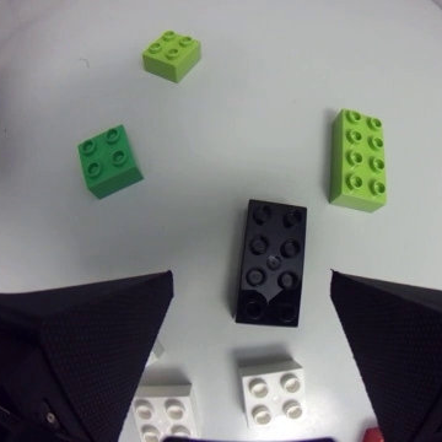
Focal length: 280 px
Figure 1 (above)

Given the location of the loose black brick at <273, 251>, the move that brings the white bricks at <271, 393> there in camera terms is 1mm to the right, 70mm up and 21mm forward.
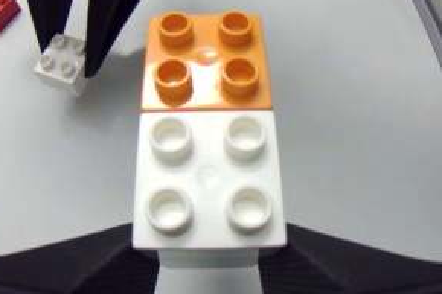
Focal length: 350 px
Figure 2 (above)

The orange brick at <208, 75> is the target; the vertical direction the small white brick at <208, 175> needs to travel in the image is up.
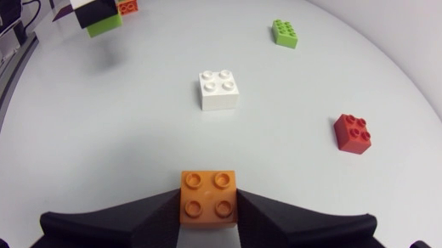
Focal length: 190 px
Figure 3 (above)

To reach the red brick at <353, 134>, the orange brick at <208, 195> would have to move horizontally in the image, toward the right.
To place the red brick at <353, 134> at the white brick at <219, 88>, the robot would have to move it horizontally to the left in the image.
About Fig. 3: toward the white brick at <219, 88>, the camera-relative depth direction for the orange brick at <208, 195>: farther
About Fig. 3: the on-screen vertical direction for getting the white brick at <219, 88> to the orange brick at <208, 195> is down
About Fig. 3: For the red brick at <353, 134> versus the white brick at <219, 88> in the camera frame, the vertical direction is down.
